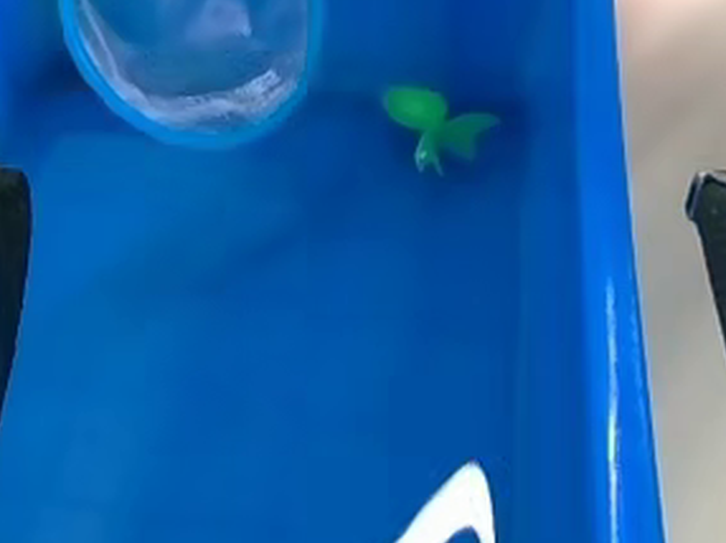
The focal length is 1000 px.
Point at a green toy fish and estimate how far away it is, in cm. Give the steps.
Position in the image: (417, 107)
Opposite edges: (389, 115), (476, 151)
Apparent size = sqrt((476 - 389)**2 + (151 - 115)**2) = 94 px
Physical size ~ 3.0 cm
Distance = focal length * physical size / apparent size = 1000 * 3.0 / 94 = 31.9 cm
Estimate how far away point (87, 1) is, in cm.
25.6
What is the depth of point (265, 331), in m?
0.25
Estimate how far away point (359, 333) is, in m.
0.25
